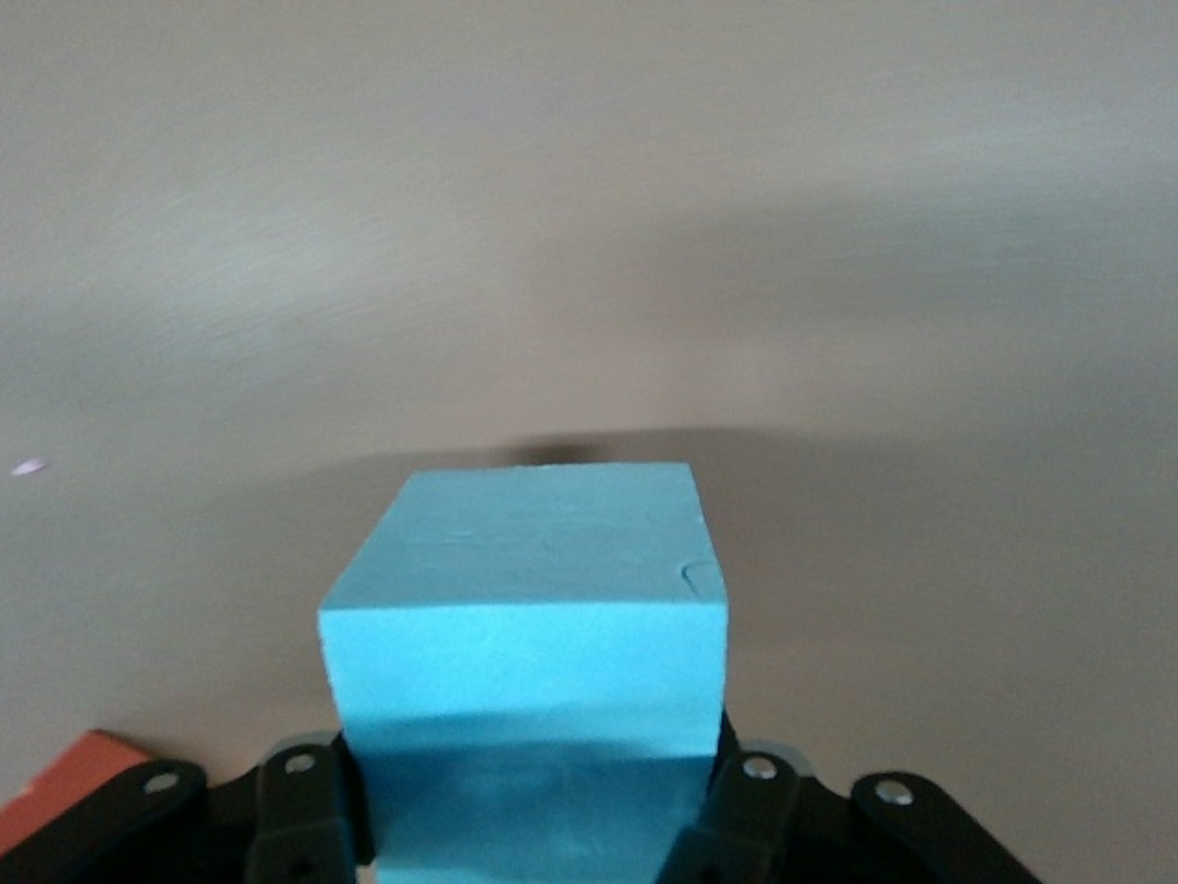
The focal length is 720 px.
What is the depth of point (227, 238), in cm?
18.9
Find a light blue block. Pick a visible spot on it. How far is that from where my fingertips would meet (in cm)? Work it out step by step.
Where the fingertips would meet: at (550, 719), depth ≈ 16.4 cm
Light blue block: at (525, 625), depth ≈ 10.6 cm
Ahead = object depth - fingertip depth = 10.6 - 16.4 = -5.8 cm
Right of the fingertips ≈ 0.0 cm
Down from the fingertips ≈ -3.6 cm
Straight-line distance = √(ahead² + right² + down²) = √((-5.8)² + 0.0² + (-3.6)²) = 6.8 cm
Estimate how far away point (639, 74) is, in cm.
17.7
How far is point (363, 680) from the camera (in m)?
0.110
